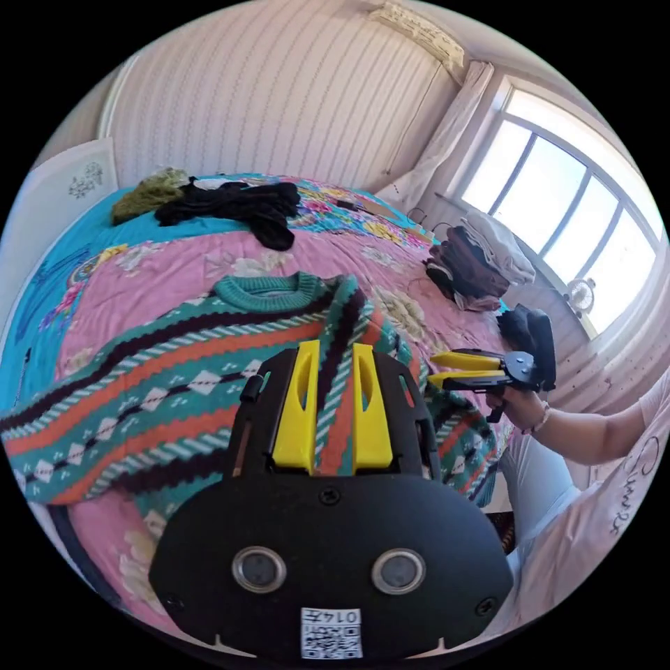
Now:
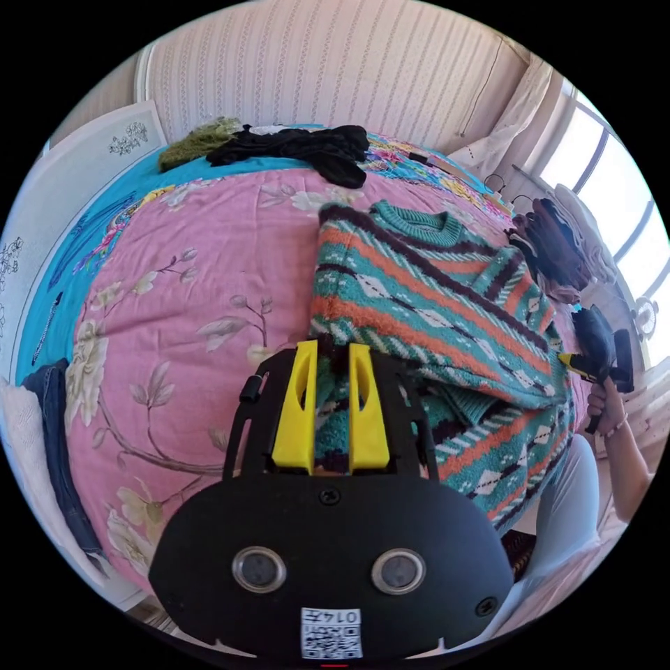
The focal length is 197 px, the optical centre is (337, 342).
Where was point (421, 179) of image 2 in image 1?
[346, 227]
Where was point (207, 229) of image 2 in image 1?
[164, 301]
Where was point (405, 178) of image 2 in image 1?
[331, 229]
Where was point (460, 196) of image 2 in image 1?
[382, 237]
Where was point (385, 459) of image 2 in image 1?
on the gripper
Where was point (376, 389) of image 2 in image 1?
moved
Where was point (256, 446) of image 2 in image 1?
on the gripper
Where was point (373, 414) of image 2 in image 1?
moved
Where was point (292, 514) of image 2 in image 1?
on the gripper
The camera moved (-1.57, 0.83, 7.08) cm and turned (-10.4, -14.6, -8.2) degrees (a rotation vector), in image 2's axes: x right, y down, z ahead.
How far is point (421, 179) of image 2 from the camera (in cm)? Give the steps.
Match in image 1: (346, 227)
Lens distortion: too large to triangulate
Depth ≈ 47.7 cm
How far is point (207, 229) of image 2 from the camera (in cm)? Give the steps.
Match in image 1: (164, 301)
Lens distortion: too large to triangulate
Depth ≈ 22.0 cm
